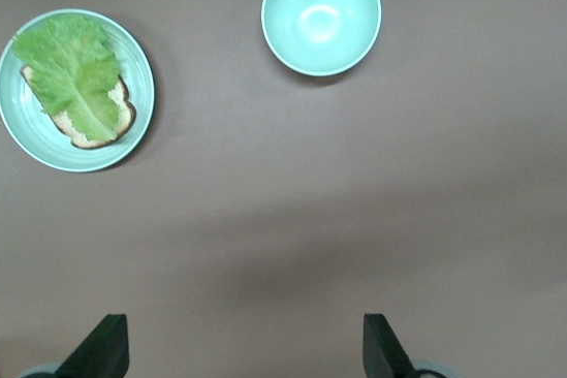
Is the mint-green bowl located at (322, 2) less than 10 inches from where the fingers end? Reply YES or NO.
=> NO
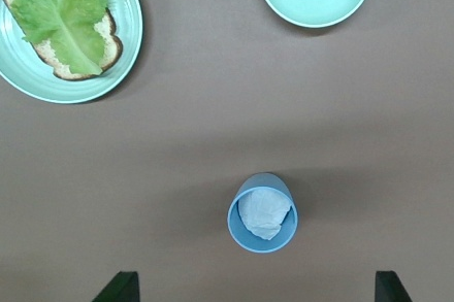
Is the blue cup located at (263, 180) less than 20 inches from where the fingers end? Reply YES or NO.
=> YES
